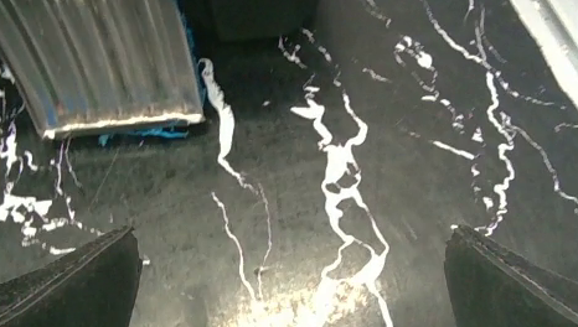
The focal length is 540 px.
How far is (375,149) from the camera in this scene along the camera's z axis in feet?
0.739

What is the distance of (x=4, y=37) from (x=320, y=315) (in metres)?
0.145

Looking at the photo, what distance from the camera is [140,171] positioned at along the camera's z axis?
222 mm

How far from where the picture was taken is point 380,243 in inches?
8.24

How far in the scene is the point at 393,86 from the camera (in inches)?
9.34

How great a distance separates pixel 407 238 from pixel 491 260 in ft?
0.321

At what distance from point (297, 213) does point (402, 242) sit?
43mm

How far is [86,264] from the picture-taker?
112mm

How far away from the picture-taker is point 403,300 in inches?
7.90

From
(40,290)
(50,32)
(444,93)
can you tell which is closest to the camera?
(40,290)

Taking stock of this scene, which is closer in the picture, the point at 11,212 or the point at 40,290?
the point at 40,290

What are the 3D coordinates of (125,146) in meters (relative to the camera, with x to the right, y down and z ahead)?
(-0.068, -0.007, 0.226)

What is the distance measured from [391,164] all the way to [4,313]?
16.5 centimetres

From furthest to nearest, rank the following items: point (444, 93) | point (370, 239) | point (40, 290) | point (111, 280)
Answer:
point (444, 93) > point (370, 239) > point (111, 280) > point (40, 290)

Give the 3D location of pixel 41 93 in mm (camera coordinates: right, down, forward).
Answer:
(-92, -26, 200)

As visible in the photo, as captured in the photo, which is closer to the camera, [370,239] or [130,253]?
[130,253]

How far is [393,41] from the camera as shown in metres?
0.247

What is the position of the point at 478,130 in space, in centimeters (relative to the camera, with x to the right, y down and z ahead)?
(8.1, -1.4, 22.9)

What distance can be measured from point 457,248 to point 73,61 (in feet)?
0.465

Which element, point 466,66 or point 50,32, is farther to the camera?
point 466,66

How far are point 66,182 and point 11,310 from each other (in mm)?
142

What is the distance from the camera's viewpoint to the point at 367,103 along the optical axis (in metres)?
0.234

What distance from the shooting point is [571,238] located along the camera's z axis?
0.688 ft
